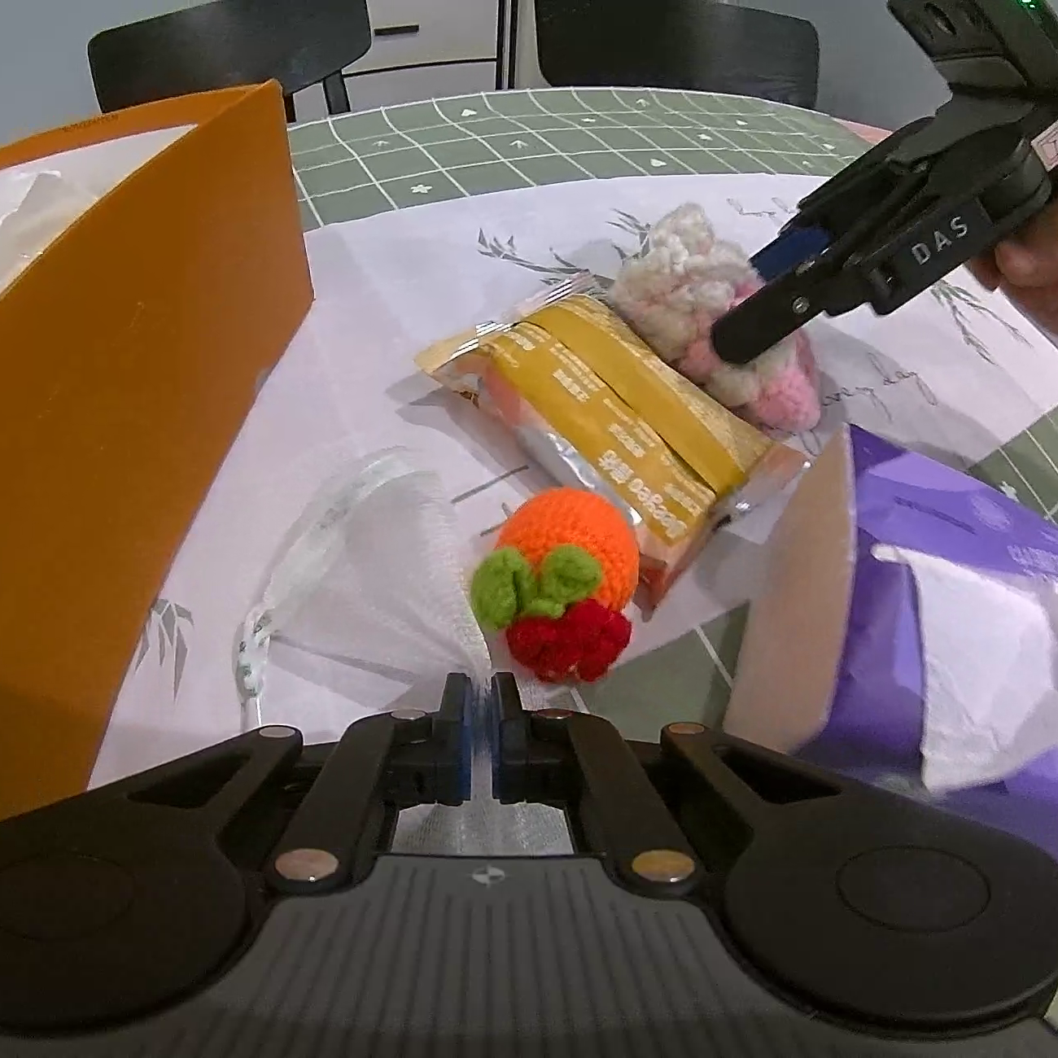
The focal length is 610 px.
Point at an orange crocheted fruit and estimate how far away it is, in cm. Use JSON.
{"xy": [563, 516], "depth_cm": 16.3}
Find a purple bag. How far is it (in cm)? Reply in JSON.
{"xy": [830, 681], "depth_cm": 10.5}
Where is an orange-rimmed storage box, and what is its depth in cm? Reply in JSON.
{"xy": [6, 541], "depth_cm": 10.8}
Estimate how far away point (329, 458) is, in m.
0.22
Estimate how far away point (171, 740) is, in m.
0.15
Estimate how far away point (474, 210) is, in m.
0.33
